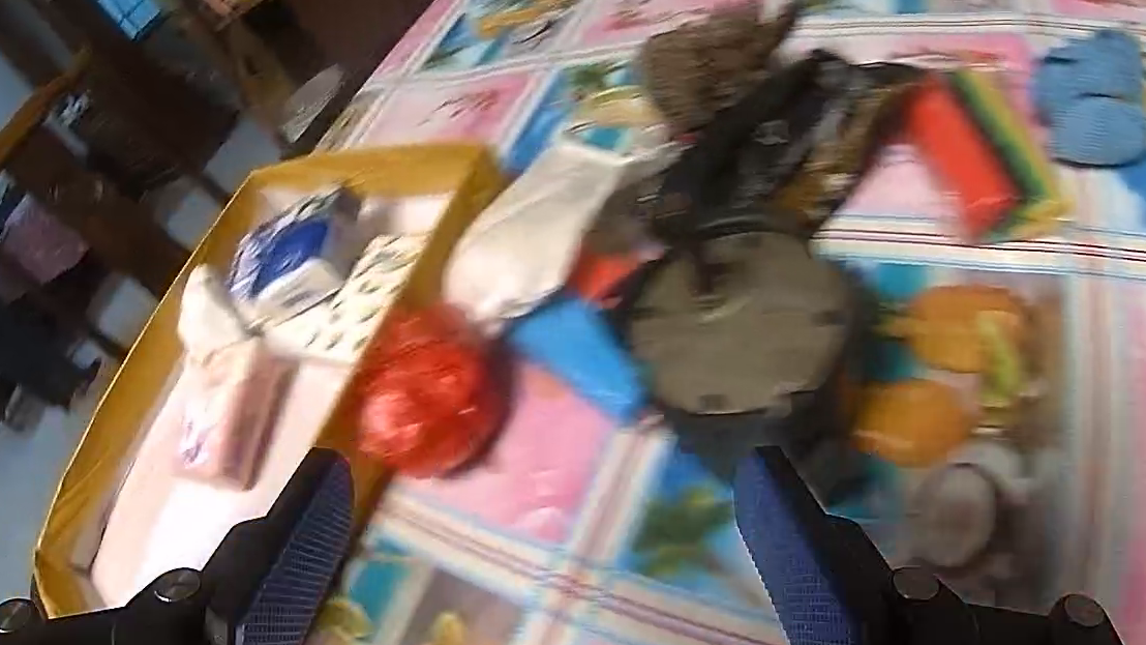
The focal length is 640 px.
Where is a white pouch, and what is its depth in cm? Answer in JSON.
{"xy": [542, 226], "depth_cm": 23.7}
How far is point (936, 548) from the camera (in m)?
0.140
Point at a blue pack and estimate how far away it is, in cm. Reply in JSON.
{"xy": [579, 352], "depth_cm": 21.7}
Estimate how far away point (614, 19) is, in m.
0.401
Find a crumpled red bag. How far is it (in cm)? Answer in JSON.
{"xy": [427, 393], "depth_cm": 22.2}
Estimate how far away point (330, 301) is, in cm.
29.9
